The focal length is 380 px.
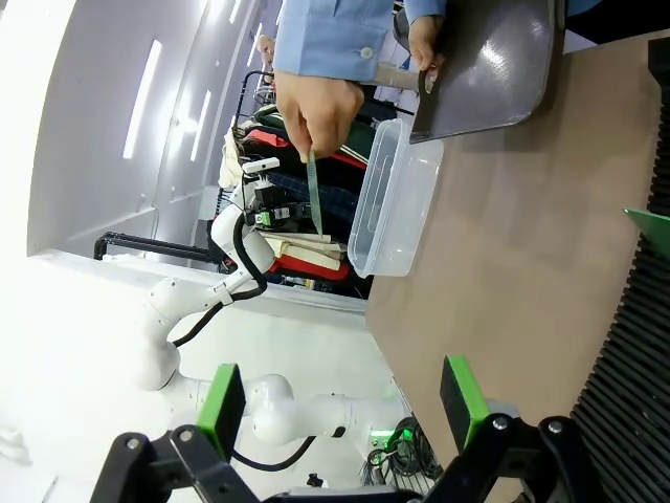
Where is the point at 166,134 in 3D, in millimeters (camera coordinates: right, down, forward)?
(-1908, -1415, 3819)

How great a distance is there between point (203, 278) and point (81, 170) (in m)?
1.227

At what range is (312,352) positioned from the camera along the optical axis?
2.057 meters

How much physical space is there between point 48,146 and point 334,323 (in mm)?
1994

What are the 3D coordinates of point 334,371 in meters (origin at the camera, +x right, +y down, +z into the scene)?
(-0.006, 0.637, 2.090)

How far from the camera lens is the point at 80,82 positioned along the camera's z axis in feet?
5.858

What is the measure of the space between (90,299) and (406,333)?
6.053 feet

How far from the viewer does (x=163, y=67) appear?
3.102 metres

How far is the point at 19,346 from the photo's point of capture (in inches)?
70.75

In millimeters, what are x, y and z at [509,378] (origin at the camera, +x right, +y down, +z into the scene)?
(205, 140, 397)

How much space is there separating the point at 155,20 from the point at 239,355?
2.814m

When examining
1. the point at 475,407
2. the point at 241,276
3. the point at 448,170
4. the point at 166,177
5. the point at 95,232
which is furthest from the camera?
the point at 166,177

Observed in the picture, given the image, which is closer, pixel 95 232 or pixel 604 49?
pixel 604 49

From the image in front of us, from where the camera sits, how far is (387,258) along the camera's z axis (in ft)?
2.421

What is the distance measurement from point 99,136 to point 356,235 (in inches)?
96.04

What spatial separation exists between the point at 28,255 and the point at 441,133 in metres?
2.313

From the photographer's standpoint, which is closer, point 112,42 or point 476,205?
point 476,205

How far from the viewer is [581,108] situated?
340mm

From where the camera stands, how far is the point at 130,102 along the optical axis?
2651 millimetres

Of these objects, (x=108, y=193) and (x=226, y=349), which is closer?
(x=226, y=349)

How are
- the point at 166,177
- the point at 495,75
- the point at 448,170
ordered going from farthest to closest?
1. the point at 166,177
2. the point at 448,170
3. the point at 495,75

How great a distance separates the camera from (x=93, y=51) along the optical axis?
179.6 cm

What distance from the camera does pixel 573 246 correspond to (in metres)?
0.339
